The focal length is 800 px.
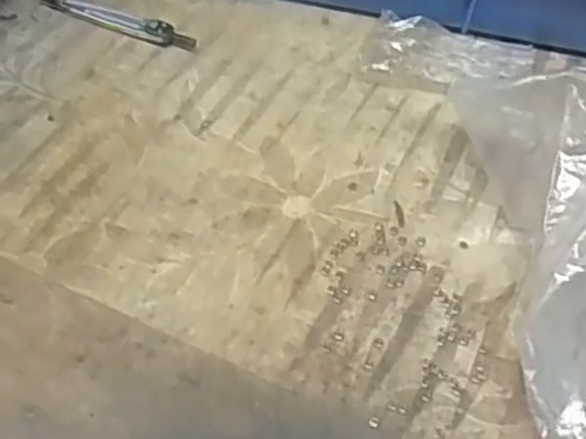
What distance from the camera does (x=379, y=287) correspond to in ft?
1.33

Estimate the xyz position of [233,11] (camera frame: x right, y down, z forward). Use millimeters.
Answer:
(-39, -137, 519)

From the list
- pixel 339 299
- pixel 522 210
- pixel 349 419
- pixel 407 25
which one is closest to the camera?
pixel 349 419

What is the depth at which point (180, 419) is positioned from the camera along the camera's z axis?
0.35 meters

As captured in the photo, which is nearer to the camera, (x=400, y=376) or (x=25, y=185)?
(x=400, y=376)

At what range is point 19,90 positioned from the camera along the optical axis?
1.514 ft

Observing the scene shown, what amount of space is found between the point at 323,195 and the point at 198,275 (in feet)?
0.28

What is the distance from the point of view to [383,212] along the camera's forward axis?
435mm

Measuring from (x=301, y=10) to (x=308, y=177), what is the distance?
14.1cm

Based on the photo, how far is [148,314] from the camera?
385mm

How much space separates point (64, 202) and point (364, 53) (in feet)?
0.67

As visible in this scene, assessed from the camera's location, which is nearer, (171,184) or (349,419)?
(349,419)

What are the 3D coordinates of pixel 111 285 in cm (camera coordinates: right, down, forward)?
(-9.0, 3.3, 39.1)

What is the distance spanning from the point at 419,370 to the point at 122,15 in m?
0.29

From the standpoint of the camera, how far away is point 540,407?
34.6cm

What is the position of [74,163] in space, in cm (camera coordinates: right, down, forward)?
(-12.1, -3.1, 43.4)

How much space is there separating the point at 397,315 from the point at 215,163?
13.3 cm

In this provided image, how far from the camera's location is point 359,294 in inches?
15.84

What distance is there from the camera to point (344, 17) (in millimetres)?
523

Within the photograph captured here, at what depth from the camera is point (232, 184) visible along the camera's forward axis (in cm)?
43.8

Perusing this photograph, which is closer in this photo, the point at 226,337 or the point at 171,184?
the point at 226,337

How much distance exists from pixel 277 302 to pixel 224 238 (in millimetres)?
47

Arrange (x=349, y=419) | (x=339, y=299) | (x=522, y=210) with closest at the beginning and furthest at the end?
(x=349, y=419), (x=339, y=299), (x=522, y=210)
